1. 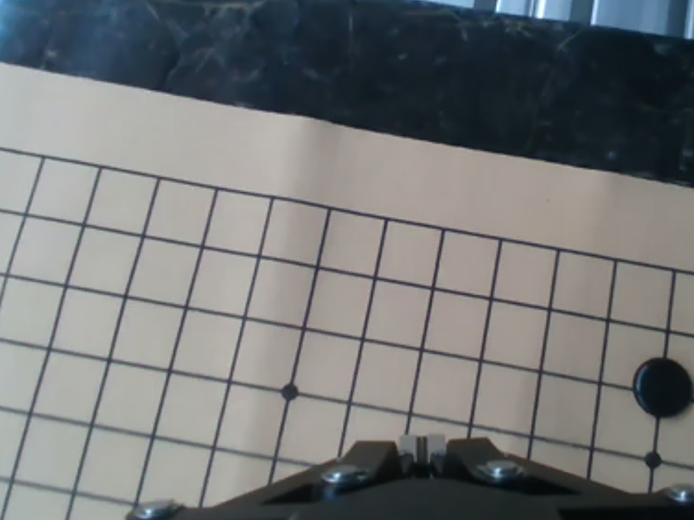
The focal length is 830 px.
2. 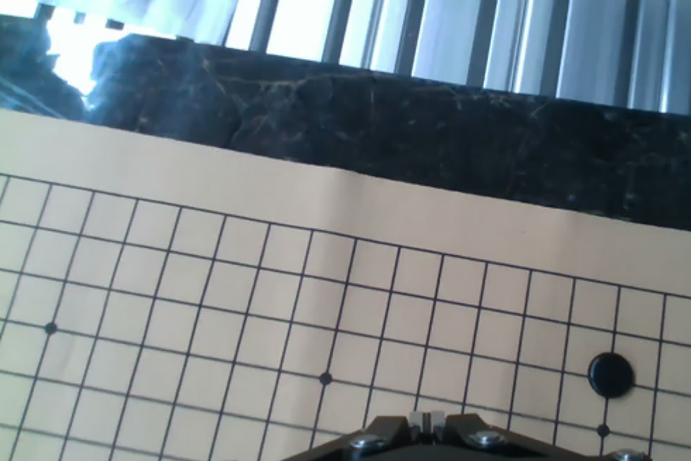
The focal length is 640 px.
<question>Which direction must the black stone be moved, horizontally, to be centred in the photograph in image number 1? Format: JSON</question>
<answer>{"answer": "left"}</answer>
